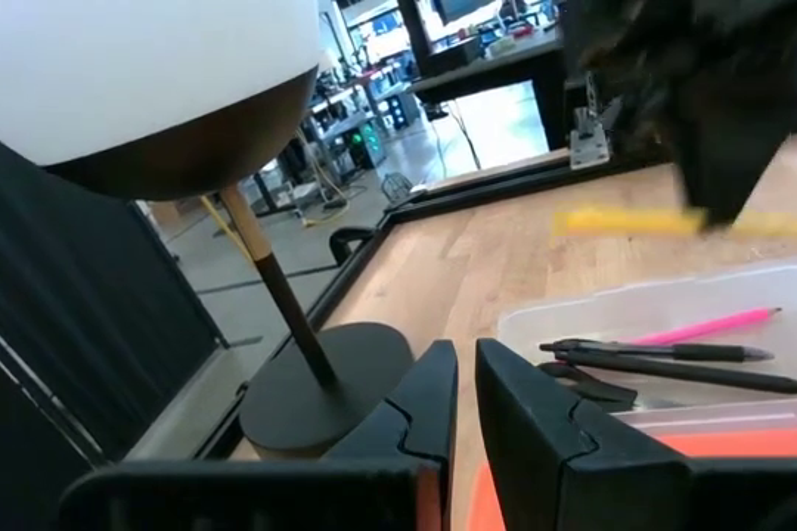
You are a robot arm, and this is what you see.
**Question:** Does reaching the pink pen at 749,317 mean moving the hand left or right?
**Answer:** right

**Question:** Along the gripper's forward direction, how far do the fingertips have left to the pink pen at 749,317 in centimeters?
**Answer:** 19.4

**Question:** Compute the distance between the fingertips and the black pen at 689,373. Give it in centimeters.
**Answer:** 24.6

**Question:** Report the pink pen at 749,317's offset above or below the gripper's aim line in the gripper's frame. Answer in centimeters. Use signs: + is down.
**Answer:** 8.3

